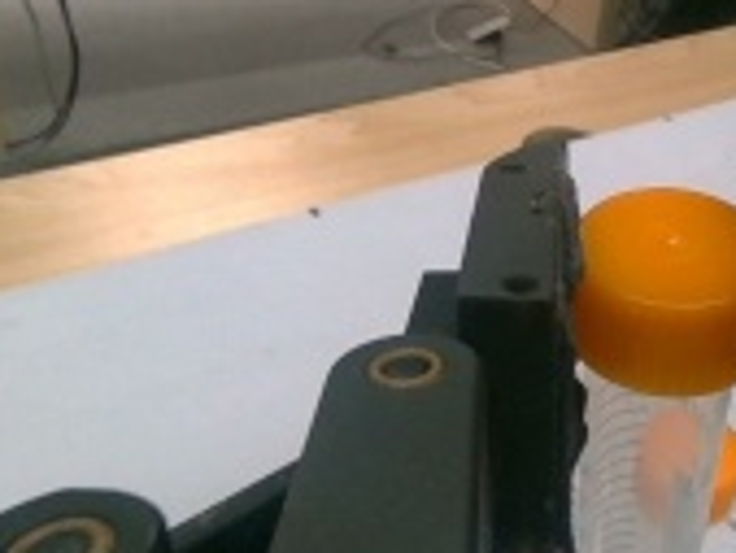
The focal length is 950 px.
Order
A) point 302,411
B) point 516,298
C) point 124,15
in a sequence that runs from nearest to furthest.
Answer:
point 516,298, point 302,411, point 124,15

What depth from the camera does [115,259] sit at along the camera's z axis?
42.4cm

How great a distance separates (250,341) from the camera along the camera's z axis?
0.360 m

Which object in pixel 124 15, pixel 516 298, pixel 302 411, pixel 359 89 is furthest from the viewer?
pixel 124 15

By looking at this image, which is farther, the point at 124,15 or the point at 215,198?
the point at 124,15

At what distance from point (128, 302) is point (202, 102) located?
4.827 feet

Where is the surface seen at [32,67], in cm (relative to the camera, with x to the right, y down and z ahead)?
(-58.1, -37.5, 180.6)

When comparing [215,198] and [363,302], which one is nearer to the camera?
[363,302]

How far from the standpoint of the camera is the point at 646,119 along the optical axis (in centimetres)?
51.7

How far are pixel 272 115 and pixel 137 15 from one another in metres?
0.479

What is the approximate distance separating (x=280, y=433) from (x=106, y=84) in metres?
1.616

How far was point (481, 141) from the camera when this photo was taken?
0.498m

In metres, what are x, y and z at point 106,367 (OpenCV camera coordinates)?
(-0.087, 0.031, 0.352)

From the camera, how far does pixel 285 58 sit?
1930mm

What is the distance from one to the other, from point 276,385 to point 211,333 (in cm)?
3.6

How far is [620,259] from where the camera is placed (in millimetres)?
95

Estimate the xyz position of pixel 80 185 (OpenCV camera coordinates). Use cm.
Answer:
(-12.8, -4.3, 46.5)

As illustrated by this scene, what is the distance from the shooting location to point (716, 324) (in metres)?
0.091

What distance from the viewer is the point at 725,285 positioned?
0.092 metres

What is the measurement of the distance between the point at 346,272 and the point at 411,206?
5.1 centimetres

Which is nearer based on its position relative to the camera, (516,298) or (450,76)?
(516,298)

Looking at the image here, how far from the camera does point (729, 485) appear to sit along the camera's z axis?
0.164 m

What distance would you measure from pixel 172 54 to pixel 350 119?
4.925ft
